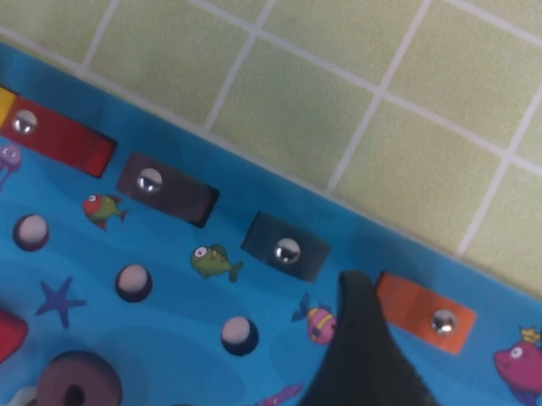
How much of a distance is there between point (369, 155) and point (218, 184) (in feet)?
0.189

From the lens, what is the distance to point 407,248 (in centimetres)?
16.6

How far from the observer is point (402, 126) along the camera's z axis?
18.7cm

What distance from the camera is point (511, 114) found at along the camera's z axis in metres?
0.185

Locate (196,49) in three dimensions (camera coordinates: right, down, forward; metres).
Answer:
(-0.024, -0.057, 0.184)

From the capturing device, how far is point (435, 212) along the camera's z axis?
0.182 m

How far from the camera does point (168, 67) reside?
0.184 meters

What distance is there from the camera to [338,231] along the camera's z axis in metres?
0.166

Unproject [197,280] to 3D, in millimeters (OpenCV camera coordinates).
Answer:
(-21, 23, 166)

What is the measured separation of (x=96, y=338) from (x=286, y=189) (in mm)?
78

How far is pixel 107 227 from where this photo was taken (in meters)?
0.167

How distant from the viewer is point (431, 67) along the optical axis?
0.187m

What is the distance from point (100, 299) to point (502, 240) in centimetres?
13.9

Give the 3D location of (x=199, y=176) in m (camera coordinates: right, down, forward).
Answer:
(-0.021, -0.011, 0.166)

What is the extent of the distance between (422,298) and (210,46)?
11.3 cm

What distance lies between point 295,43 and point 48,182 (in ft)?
0.320

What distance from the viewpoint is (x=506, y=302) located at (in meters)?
0.166

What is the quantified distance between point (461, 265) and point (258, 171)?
72 millimetres
